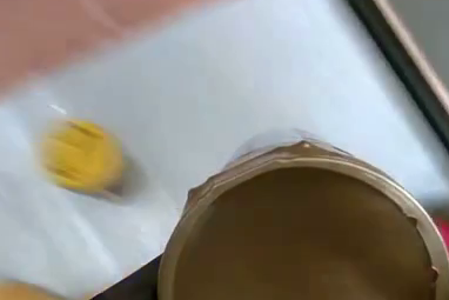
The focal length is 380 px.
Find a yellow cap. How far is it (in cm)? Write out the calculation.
Location: (82, 159)
Endpoints: (82, 121), (82, 191)
Span in the image = 191 − 121 = 70 px
True span ≈ 5.0 cm
Distance from the camera = focal length × true span / span in the image = 380 × 5.0 / 70 = 27.1 cm
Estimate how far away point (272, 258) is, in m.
0.080
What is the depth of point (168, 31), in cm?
39.6
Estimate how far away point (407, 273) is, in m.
0.079
